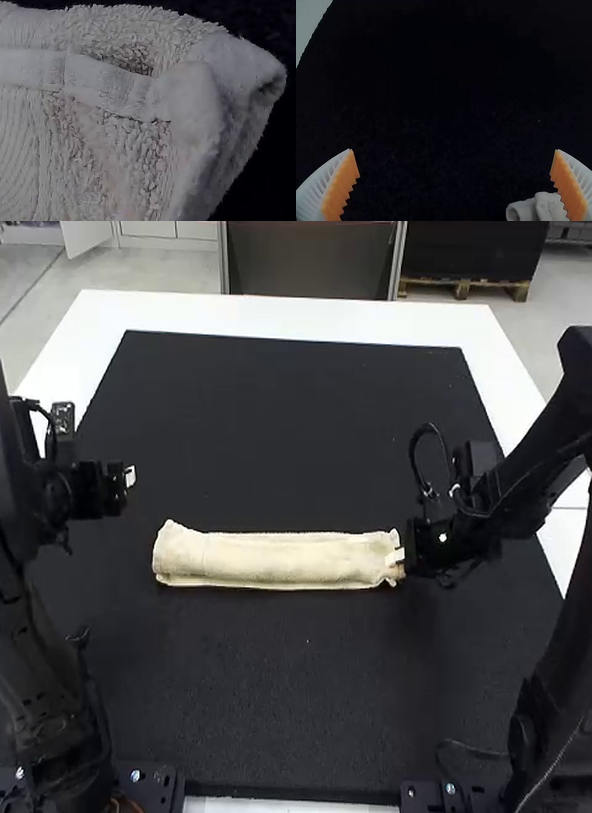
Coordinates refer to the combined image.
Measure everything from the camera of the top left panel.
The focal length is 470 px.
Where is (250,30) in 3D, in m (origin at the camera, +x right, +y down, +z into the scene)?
(0.026, -0.020, 0.113)

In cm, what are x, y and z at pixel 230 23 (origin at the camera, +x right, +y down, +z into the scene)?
(2.1, -2.3, 11.6)

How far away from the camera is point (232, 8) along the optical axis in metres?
0.116

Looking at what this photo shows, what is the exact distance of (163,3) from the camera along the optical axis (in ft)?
0.413

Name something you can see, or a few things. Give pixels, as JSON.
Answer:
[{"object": "towel", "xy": [1, 179]}]

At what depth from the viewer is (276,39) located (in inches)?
4.30

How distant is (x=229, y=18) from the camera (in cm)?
11.6

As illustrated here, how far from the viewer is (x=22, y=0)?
0.154m

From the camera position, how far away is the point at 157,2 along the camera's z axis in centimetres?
12.7

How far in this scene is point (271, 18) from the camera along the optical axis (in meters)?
0.111

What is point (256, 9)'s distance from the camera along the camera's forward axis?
11.3cm
